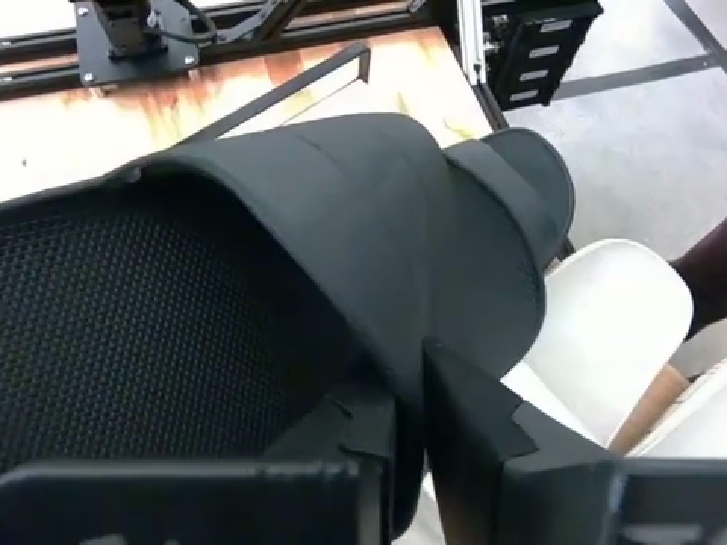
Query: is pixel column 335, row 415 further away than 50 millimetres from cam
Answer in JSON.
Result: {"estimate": true}
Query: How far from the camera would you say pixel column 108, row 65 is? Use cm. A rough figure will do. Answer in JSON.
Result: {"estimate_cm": 55}
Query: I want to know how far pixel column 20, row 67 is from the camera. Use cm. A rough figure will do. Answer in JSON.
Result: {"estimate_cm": 56}
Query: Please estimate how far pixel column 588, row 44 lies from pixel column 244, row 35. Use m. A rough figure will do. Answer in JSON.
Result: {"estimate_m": 1.78}
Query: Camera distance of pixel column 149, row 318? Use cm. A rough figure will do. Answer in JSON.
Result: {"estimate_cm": 11}
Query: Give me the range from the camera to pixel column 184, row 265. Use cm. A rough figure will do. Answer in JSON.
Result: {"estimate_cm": 11}
